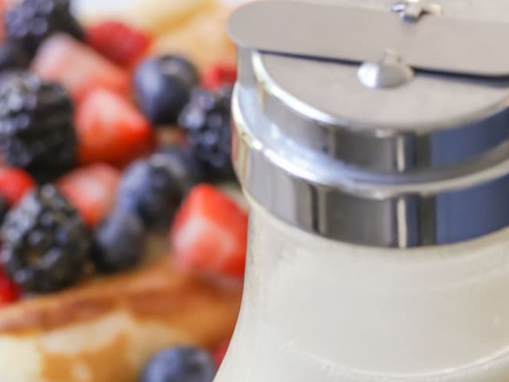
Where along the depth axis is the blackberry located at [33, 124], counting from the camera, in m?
0.445 m.
